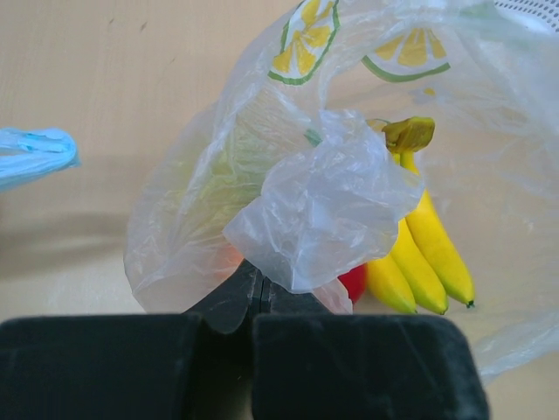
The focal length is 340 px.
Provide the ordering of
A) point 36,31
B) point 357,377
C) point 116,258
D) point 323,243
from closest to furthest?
1. point 357,377
2. point 323,243
3. point 116,258
4. point 36,31

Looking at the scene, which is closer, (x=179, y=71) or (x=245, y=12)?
(x=179, y=71)

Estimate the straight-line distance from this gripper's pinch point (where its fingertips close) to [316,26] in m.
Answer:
0.142

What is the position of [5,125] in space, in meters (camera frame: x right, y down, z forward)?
(-0.258, -0.083, 0.315)

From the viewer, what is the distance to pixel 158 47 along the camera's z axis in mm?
392

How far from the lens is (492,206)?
427mm

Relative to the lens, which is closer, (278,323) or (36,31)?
(278,323)

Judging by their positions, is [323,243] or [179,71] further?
[179,71]

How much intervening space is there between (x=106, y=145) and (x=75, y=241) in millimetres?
99

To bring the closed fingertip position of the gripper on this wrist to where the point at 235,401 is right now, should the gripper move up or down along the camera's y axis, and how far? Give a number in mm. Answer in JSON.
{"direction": "down", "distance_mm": 20}

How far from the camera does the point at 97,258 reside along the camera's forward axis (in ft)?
0.988

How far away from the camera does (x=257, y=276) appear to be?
106 mm

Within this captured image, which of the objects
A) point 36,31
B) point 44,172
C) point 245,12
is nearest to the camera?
point 44,172

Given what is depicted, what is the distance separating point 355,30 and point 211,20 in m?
0.285

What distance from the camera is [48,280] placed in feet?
0.935

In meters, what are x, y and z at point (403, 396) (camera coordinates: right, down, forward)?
(0.011, 0.016, 0.030)

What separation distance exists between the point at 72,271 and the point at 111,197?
0.074 m

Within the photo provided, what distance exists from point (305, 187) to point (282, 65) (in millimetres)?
118

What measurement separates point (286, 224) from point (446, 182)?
378 millimetres

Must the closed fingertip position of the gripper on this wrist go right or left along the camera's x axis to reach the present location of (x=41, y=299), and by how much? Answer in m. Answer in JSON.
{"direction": "left", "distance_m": 0.193}

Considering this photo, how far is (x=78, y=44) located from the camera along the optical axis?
36.4 cm

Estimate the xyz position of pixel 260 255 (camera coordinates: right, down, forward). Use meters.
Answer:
(-0.007, 0.013, 0.109)

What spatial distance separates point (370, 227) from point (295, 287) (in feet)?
0.115

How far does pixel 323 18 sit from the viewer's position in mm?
204

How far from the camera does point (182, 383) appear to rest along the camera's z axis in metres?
0.036

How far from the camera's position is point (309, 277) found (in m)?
0.103

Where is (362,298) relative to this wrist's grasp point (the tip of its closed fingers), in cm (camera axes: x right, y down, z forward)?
(8.7, 6.8, 19.2)
